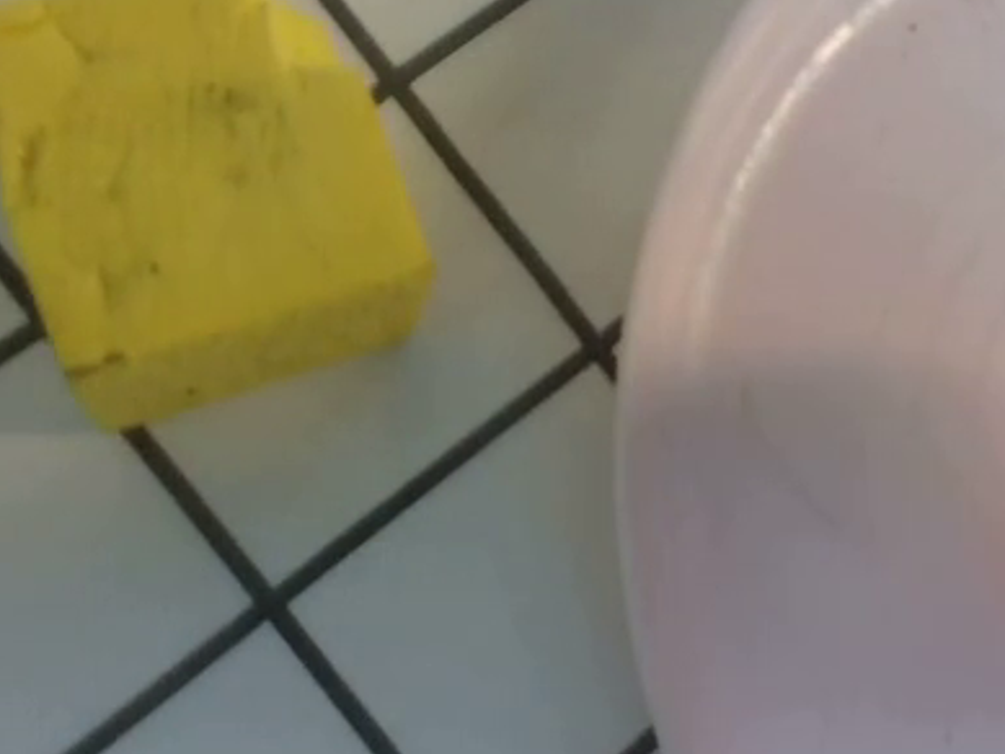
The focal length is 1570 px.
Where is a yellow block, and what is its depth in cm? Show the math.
Location: (187, 184)
Opposite edges: (15, 232), (378, 114)
Apparent size = √((378 − 15)² + (232 − 114)²) = 382 px
Physical size ≈ 3.6 cm
Depth = focal length × physical size / apparent size = 1570 × 3.6 / 382 = 14.8 cm
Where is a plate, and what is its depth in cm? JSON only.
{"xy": [871, 275], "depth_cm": 19.3}
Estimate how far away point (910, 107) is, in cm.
19.8
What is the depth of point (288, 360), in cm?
17.2
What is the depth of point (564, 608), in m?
0.184
